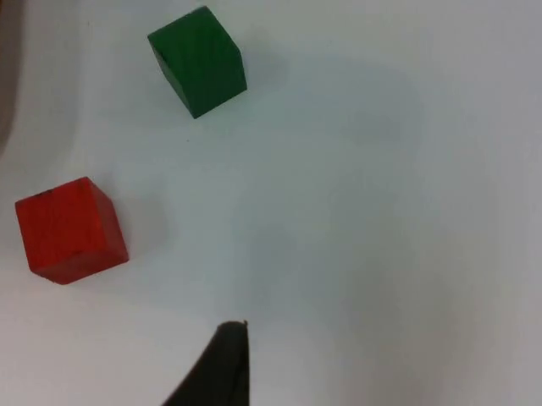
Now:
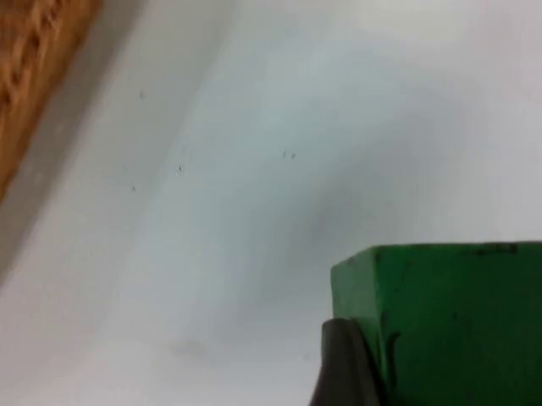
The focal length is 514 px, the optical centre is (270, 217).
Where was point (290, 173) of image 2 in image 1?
out of view
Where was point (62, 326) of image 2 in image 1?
[57, 124]
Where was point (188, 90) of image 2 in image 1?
out of view
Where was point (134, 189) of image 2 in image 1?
[65, 39]
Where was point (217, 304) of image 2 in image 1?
[142, 78]
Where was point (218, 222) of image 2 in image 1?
[124, 36]
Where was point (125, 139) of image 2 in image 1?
[48, 15]
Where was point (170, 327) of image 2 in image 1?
[120, 101]
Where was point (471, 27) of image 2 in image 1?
out of view
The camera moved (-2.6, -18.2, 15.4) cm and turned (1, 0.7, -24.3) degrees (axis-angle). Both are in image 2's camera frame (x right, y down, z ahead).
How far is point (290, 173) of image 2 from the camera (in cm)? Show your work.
Match in image 1: out of view, so can't triangulate
Estimated depth ~ 28.9 cm
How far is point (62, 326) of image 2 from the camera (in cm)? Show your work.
Match in image 1: (57, 124)
Lens distortion: small
Without the rotation = (57, 124) rotated by (-1, -0.7, 24.3) degrees = (106, 52)
Parallax in y = 52 - 326 = -274 px
Pixels from centre = 52 - 217 = -165 px
Depth = (focal length * move down - pixels from centre * move ahead) / parallax = (514 * (-18.2) - (-165) * 15.4) / (-274) = (-9354.8 - (-2541)) / (-274) = -6813.8 / (-274) = 24.9 cm
